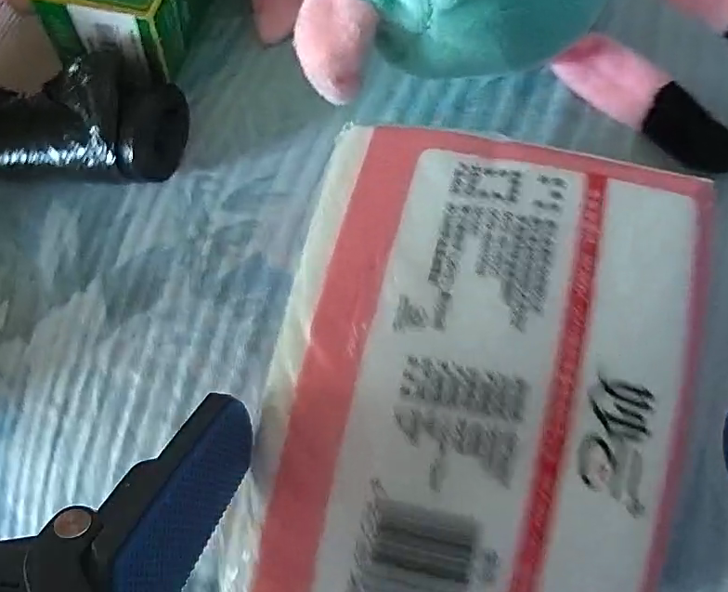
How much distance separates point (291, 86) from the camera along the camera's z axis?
0.619 feet

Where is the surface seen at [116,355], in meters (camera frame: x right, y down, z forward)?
(-0.085, 0.021, 0.182)

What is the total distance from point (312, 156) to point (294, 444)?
10.1cm

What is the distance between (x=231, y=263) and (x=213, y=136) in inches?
1.93

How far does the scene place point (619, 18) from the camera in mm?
161

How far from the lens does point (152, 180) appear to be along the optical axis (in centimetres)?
18.8

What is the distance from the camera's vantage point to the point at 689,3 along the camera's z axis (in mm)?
124

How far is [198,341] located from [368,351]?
84 millimetres

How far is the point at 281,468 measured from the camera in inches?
4.25

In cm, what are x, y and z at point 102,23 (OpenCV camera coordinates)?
(-9.3, -8.6, 16.4)

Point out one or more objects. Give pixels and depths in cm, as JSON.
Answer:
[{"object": "pink-bordered plastic-wrapped tissue pack", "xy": [491, 388], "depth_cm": 10.1}]

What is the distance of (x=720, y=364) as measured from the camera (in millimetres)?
130

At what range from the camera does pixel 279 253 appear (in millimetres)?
174

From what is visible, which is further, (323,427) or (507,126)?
(507,126)

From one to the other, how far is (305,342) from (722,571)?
0.396 feet

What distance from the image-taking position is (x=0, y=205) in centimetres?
22.1

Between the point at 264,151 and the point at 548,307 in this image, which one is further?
the point at 264,151
